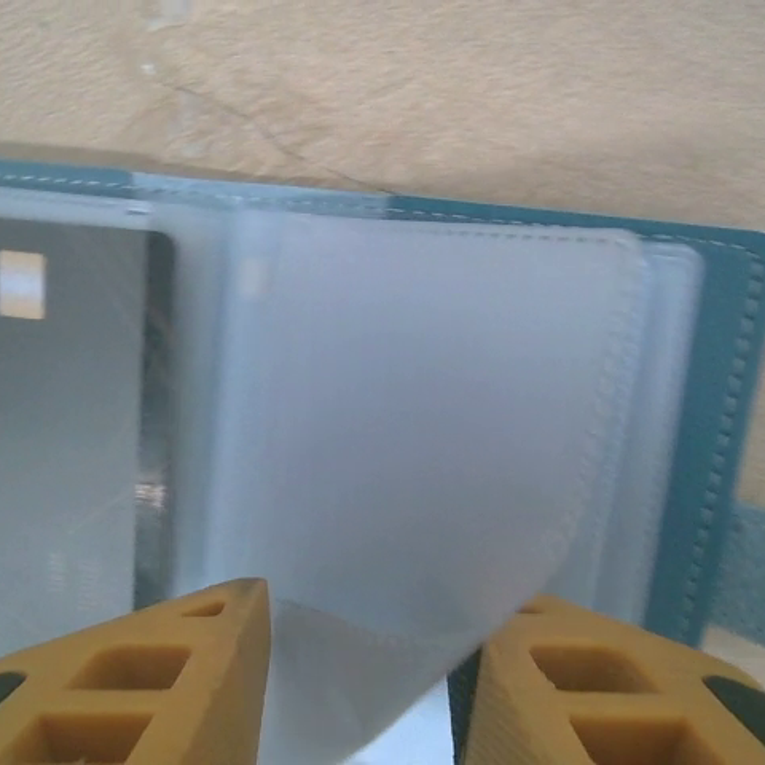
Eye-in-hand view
<question>Distance of the dark grey credit card seen at (31, 402) from the gripper fingertips?</question>
<answer>67 millimeters</answer>
